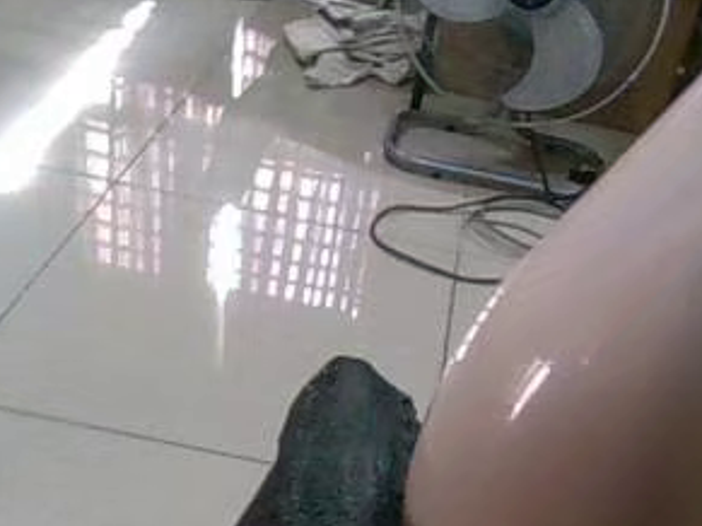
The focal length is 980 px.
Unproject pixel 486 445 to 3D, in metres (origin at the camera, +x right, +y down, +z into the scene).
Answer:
(0.008, 0.011, 0.060)

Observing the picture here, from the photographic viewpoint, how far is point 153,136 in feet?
5.105

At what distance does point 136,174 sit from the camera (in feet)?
4.769

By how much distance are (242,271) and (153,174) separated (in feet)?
0.870

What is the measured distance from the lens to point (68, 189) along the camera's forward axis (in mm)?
1387

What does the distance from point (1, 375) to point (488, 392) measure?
3.474ft

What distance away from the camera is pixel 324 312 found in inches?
48.34

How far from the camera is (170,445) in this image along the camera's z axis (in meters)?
0.993

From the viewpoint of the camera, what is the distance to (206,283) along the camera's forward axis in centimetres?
124.2

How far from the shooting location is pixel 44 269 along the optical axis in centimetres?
122.2

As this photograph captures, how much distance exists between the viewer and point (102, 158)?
4.860 feet

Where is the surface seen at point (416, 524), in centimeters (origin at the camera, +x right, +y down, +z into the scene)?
(0.4, 1.8, 6.5)

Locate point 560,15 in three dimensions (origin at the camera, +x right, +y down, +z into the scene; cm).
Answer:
(31.5, -36.7, 148.2)

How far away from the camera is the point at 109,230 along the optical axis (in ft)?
4.323

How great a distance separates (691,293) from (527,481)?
0.015 m
